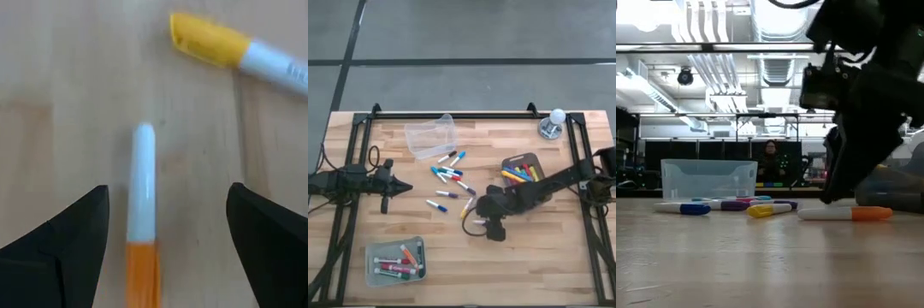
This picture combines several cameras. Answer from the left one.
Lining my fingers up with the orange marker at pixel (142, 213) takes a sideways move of 12 millimeters left.
